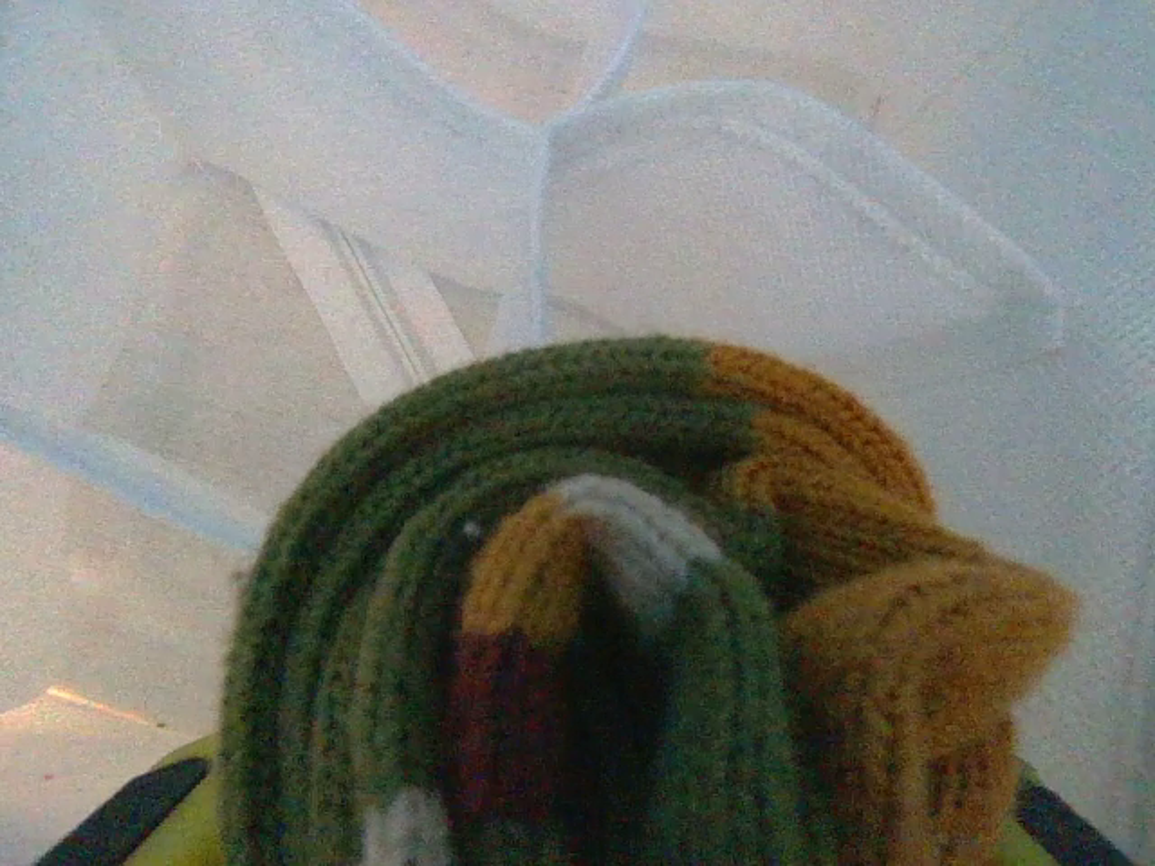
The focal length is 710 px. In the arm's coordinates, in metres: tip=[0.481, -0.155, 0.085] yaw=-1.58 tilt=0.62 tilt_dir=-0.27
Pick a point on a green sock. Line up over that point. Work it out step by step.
Green sock: at (632, 614)
Where the gripper would land: (587, 690)
Offset right in the picture ≈ -0.001 m
Offset up in the picture ≈ 0.013 m
Picture right, in the arm's axes = (cos(yaw), sin(yaw)) = (cos(-1.58), sin(-1.58)) = (-0.009, -1.000)
Picture up, in the arm's axes = (-sin(yaw), cos(yaw)) = (1.000, -0.009)
Move = offset right × picture right + offset up × picture up = -0.001 × (-0.009, -1.000) + 0.013 × (1.000, -0.009) = (0.013, 0.001) m
Goal = tip + move = (0.481, -0.155) + (0.013, 0.001) = (0.494, -0.154) m
Distance to move = √(0.013² + 0.001²) = 0.013 m
Lined up already (within 0.02 m)? 0.013 < 0.02, so yes
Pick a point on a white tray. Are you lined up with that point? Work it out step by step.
White tray: at (542, 199)
Where the gripper would land: (587, 690)
Offset right in the picture ≈ 0.001 m
Offset up in the picture ≈ 0.102 m
Picture right, in the arm's axes = (cos(yaw), sin(yaw)) = (cos(-1.58), sin(-1.58)) = (-0.009, -1.000)
Picture up, in the arm's axes = (-sin(yaw), cos(yaw)) = (1.000, -0.009)
Move = offset right × picture right + offset up × picture up = 0.001 × (-0.009, -1.000) + 0.102 × (1.000, -0.009) = (0.102, -0.002) m
Goal = tip + move = (0.481, -0.155) + (0.102, -0.002) = (0.583, -0.157) m
Distance to move = √(0.102² + (-0.002)²) = 0.102 m
Lined up (within 0.02 m)? 0.102 ≥ 0.02, so no
